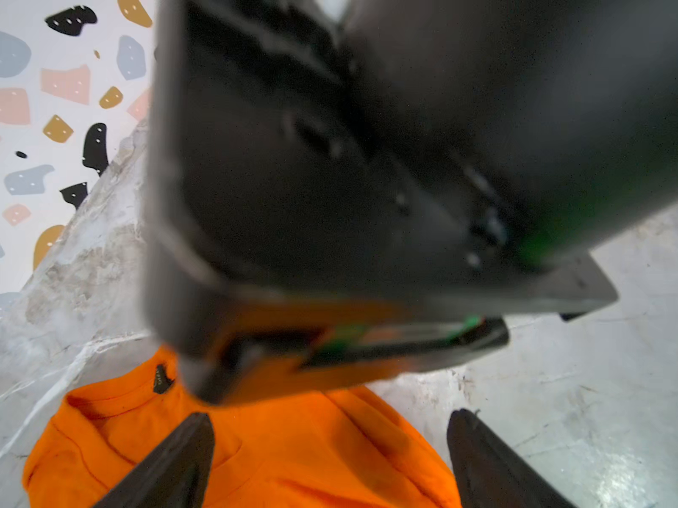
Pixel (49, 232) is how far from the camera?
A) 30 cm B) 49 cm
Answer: A)
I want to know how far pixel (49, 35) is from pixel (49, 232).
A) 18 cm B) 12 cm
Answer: A)
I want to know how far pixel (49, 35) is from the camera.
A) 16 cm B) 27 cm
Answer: B)
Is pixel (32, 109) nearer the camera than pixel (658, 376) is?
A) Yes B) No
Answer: B)
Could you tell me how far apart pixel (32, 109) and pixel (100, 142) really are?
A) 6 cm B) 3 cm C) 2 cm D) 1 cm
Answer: A)
